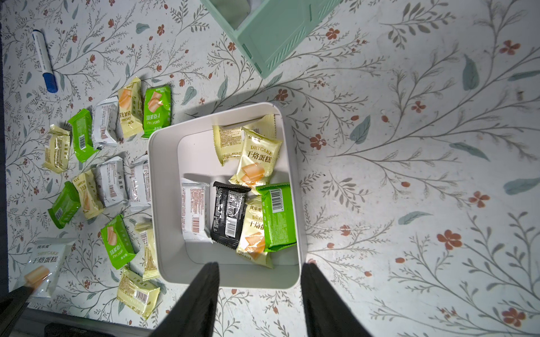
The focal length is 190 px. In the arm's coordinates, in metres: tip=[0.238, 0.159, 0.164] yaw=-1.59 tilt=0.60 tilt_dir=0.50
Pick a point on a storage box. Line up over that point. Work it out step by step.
Storage box: pixel (233, 281)
Where the gripper would land: (294, 224)
Error right in the picture ≈ -0.073 m
Error up in the picture ≈ -0.069 m
Picture right, in the arm's axes = (cos(yaw), sin(yaw)) = (cos(-1.59), sin(-1.59)) = (-0.019, -1.000)
Picture up, in the arm's axes = (-sin(yaw), cos(yaw)) = (1.000, -0.019)
Move = error right * picture right + error up * picture up = -0.073 * (-0.019, -1.000) + (-0.069) * (1.000, -0.019) = (-0.068, 0.074) m
Goal = tip + move = (0.238, 0.159) + (-0.068, 0.074) = (0.170, 0.233) m
Distance to move = sqrt((-0.068)^2 + 0.074^2) = 0.100 m
Already lined up (within 0.02 m)? 0.100 >= 0.02, so no
